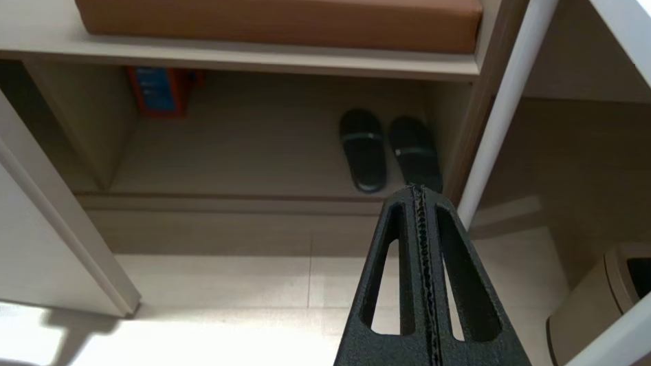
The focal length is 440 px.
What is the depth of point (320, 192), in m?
1.05
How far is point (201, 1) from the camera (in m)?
0.71
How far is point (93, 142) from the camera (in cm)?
92.1
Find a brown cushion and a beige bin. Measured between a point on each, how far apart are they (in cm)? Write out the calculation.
Brown cushion: pixel (394, 12), depth: about 73.8 cm
Beige bin: pixel (638, 263), depth: about 73.9 cm
Difference across the image: about 59.0 cm
Depth difference = 73.9 - 73.8 = 0.1 cm
Straight-line distance = sqrt(difference across the image^2 + depth difference^2) = sqrt(59.0^2 + 0.1^2) = 59.0 cm
